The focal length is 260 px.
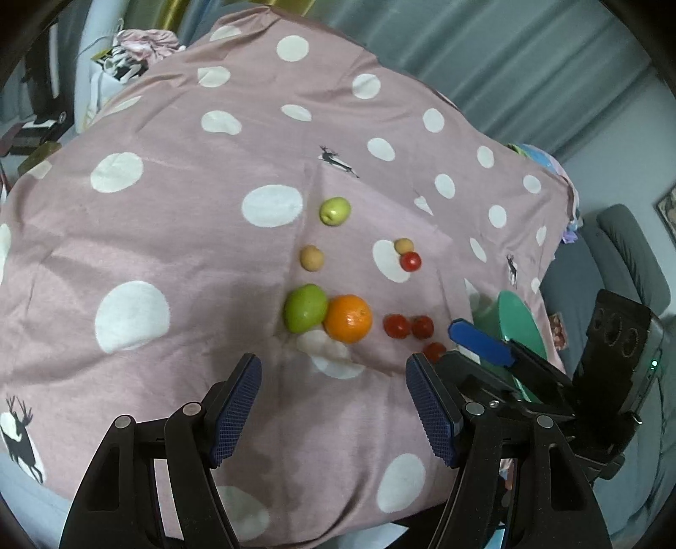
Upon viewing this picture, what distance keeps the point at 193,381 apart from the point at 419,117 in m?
0.692

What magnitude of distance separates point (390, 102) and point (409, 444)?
0.665m

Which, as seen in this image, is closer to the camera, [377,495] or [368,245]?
[377,495]

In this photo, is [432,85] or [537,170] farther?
[432,85]

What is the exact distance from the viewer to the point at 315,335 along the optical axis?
247 millimetres

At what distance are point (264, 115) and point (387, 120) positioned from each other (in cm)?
30.0

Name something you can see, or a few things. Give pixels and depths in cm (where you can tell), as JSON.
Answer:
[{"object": "pink dotted cloth", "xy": [177, 253], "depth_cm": 20.1}, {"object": "grey sofa", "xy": [625, 253]}, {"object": "red tomato", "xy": [411, 262], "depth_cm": 35.8}, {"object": "orange", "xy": [348, 324], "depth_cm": 23.3}, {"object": "large green fruit", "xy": [304, 313], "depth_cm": 22.1}, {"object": "small green apple", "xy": [333, 210], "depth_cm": 31.1}]

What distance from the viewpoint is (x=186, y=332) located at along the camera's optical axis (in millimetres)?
177

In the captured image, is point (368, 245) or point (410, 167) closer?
point (368, 245)

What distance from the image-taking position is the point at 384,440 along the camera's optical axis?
0.200m

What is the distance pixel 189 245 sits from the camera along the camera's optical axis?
212 millimetres

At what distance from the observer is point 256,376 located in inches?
4.30

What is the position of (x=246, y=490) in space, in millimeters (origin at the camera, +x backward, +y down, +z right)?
(-139, 148, -65)

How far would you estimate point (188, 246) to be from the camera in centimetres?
21.1

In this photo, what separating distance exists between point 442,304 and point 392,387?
18.8 centimetres

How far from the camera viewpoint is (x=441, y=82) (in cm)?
75.7

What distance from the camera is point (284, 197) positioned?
0.280 meters

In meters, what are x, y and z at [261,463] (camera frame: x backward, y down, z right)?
(-0.155, 0.130, -0.055)
